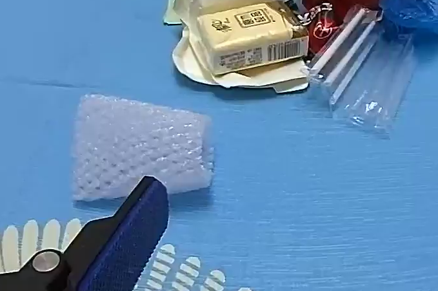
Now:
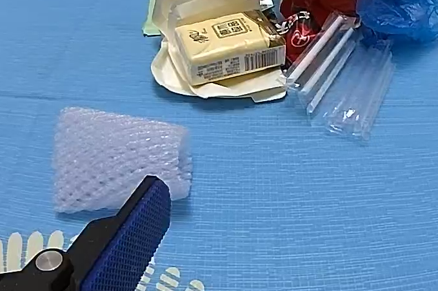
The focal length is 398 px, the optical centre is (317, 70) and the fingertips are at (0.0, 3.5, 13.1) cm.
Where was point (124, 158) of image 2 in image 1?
[146, 146]
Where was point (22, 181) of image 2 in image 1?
[40, 169]
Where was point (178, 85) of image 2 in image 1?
[200, 74]
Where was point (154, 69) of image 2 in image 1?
[175, 58]
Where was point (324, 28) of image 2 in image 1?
[346, 20]
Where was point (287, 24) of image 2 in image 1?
[309, 15]
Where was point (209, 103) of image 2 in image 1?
[231, 93]
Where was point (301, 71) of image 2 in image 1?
[324, 63]
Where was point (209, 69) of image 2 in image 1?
[232, 58]
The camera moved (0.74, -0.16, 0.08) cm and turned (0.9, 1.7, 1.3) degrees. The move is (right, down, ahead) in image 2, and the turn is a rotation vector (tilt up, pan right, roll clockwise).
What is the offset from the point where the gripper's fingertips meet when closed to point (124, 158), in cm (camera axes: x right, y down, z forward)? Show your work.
In image 1: (146, 146)
Lens distortion: too large to triangulate
Depth ≈ 19.2 cm
Right of the camera ≈ -10.4 cm
Down from the camera ≈ 4.7 cm
From the fingertips = (right, down, depth) − fingertips = (-10.4, 4.7, 19.2) − (0.0, 3.5, 13.1) = (-10.4, 1.2, 6.1) cm
Between the fingers? no
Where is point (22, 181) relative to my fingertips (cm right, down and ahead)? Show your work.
In image 1: (40, 169)
Lens distortion: too large to triangulate
Depth ≈ 19.5 cm
Right of the camera ≈ -18.9 cm
Down from the camera ≈ 7.1 cm
From the fingertips = (right, down, depth) − fingertips = (-18.9, 7.1, 19.5) − (0.0, 3.5, 13.1) = (-18.9, 3.6, 6.4) cm
Between the fingers? no
